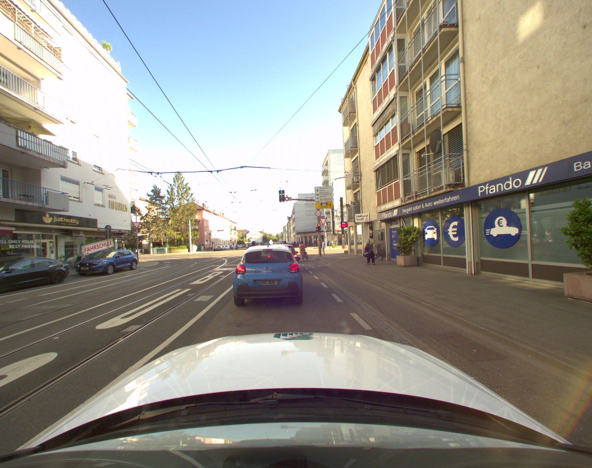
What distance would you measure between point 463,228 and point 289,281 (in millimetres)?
7118

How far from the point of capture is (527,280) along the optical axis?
6613mm

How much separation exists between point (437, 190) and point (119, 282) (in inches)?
543

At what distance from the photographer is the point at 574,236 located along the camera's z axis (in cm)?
472

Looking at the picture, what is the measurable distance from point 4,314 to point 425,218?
14.7m

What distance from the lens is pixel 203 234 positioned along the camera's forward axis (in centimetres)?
6916

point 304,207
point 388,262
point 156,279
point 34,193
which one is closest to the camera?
point 156,279

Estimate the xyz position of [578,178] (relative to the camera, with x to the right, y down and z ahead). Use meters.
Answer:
(6.08, -1.18, 5.40)

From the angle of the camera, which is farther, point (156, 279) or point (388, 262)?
point (388, 262)

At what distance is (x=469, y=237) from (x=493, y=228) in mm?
816

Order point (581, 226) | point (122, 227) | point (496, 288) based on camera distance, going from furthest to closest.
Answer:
point (122, 227), point (496, 288), point (581, 226)

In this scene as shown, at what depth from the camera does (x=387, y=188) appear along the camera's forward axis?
527 inches

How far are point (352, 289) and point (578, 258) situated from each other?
190 inches

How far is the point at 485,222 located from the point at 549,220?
182 cm

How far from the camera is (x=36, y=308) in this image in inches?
245

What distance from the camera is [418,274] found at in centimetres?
892

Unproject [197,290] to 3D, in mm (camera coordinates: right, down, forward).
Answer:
(-3334, 1860, 8006)

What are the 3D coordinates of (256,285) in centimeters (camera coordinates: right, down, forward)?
(-93, 120, 559)

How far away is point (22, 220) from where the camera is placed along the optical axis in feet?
45.0

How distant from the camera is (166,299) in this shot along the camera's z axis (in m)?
6.69

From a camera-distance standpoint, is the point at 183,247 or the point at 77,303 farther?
the point at 183,247

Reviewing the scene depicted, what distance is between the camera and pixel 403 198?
1168cm
